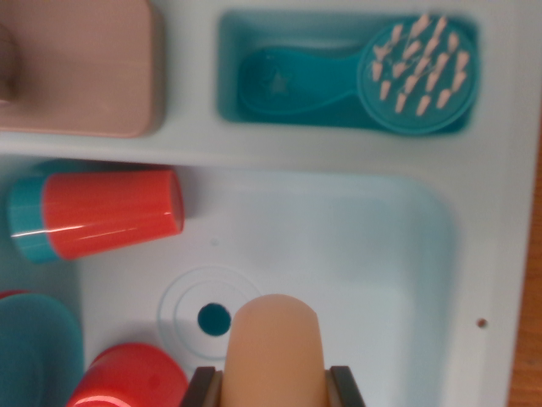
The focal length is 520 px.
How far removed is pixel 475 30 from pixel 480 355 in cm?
11.9

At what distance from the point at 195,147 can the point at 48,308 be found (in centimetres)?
11.8

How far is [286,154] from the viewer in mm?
192

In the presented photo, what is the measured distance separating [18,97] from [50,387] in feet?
0.490

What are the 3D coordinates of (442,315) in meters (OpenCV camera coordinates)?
(0.067, 0.043, 0.208)

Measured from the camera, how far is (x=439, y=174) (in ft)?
0.618

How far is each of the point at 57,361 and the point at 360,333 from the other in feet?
0.498

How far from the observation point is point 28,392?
245mm

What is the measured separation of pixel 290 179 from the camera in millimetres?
255

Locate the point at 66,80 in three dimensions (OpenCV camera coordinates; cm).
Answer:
(-7.1, -4.4, 17.8)

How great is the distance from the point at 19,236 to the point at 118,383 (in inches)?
3.17

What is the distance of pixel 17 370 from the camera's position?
0.775 feet

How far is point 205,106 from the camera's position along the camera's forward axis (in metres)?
0.190

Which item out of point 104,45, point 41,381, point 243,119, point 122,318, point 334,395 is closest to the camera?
point 334,395

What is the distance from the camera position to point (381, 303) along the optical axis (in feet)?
0.856

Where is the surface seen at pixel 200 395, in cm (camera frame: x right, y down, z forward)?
(-1.8, 4.5, 12.7)

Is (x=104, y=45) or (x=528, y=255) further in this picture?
(x=528, y=255)

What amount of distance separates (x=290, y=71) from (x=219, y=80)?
40mm

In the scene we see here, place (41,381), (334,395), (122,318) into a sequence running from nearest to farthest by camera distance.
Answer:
(334,395), (41,381), (122,318)

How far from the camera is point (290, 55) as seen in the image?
219mm

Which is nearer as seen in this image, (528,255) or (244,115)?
(244,115)

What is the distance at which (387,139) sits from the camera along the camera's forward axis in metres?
0.187
